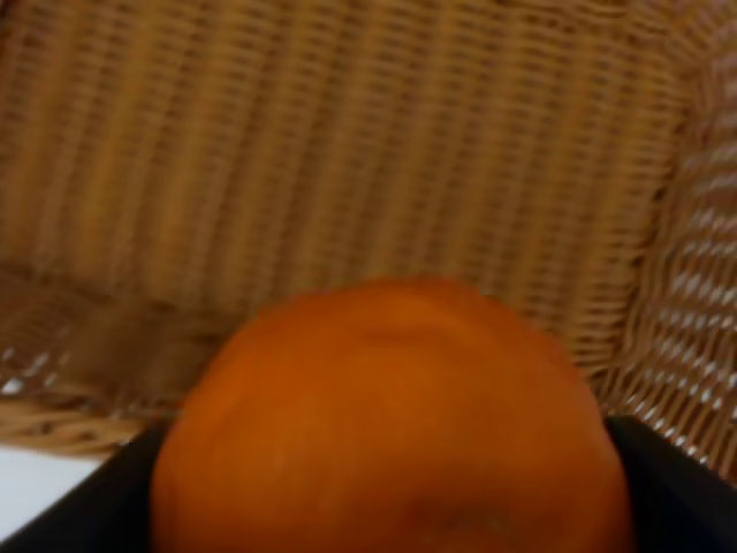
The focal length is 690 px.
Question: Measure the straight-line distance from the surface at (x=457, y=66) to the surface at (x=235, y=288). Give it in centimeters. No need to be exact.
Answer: 12 centimeters

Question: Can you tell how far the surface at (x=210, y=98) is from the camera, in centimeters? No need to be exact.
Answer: 25 centimeters

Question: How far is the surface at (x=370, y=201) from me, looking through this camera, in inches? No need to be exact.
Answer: 10 inches

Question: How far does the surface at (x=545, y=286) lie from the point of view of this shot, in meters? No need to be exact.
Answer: 0.27 meters

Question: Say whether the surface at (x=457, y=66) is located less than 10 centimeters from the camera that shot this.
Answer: nope

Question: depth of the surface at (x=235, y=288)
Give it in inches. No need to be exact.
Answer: 10 inches

